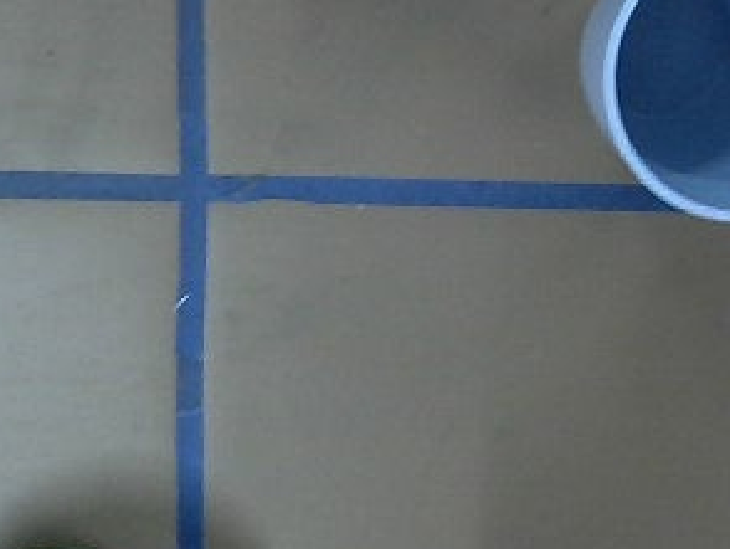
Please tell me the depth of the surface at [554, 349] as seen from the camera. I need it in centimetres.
43.1
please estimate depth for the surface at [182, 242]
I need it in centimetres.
42.3
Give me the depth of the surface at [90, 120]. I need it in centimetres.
41.3
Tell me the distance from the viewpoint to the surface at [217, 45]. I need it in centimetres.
40.5
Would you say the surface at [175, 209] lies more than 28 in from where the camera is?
no
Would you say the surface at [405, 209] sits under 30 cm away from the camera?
no
